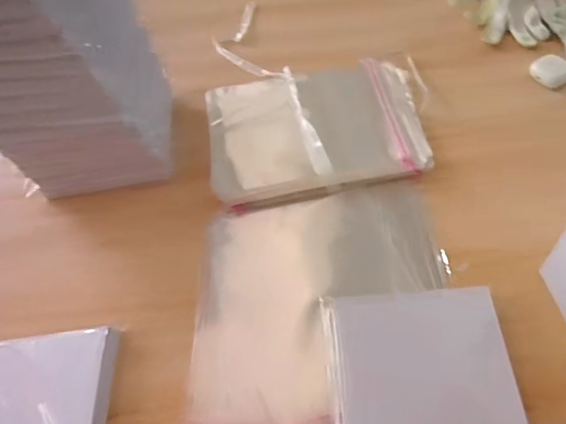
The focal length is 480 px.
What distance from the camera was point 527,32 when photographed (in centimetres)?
66.4

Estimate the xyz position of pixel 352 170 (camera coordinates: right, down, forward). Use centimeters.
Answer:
(8.1, -4.9, 54.8)

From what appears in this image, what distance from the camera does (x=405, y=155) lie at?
55.4 centimetres

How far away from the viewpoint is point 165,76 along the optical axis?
663 mm

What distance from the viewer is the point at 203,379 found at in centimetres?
48.1

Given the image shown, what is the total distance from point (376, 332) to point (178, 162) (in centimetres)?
37.6

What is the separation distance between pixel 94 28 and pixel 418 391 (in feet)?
1.47

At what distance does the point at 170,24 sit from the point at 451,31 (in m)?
0.43

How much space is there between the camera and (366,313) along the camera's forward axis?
438 mm

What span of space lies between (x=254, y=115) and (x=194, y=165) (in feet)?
0.44

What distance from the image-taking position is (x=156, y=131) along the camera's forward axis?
1.905ft

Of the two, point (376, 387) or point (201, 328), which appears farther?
point (201, 328)

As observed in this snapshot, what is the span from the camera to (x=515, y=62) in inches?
25.73

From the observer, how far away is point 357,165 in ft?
1.81

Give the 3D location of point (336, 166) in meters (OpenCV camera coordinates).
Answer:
(0.063, -0.054, 0.555)

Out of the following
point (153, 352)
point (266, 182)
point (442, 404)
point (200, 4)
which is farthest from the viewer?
point (200, 4)

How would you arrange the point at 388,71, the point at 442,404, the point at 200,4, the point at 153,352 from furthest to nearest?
the point at 200,4
the point at 388,71
the point at 153,352
the point at 442,404

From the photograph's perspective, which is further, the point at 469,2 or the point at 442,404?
the point at 469,2

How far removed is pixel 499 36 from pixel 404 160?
293 mm

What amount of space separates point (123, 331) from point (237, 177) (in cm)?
19.9

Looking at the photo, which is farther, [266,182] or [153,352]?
[266,182]

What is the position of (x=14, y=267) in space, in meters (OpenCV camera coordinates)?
(-0.311, 0.062, 0.605)

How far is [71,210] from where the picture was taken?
643mm
